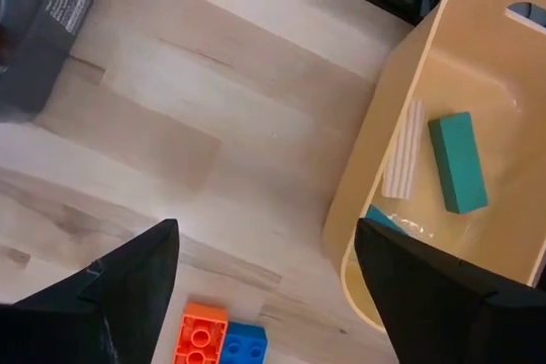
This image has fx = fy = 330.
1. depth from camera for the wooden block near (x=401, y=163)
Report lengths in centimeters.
23.7 centimeters
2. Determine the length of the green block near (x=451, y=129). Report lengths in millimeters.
72 millimeters
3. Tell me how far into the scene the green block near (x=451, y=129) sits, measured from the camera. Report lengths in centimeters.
23.8 centimeters
